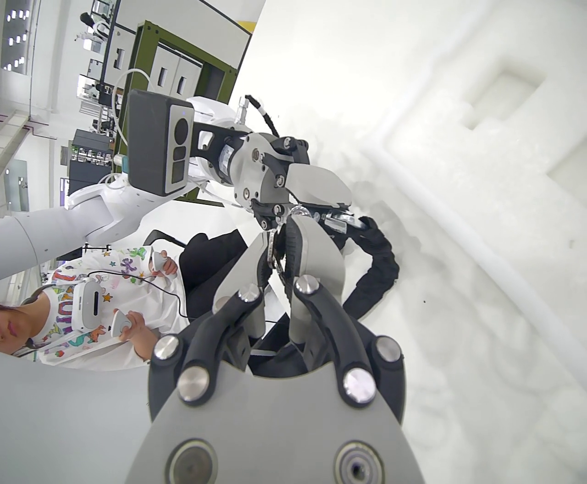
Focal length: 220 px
the spot at (279, 180) depth from viewpoint:
18.1 centimetres
farther item, the spot at (94, 151) vs the spot at (297, 173):
the spot at (94, 151)
the spot at (94, 151) ↔ the spot at (425, 318) distance:
562.4 centimetres
the spot at (255, 76) → the spot at (367, 113) length:
31.0 centimetres
depth of the spot at (425, 318):
22.6 centimetres
estimated depth of the spot at (255, 76):
45.9 centimetres
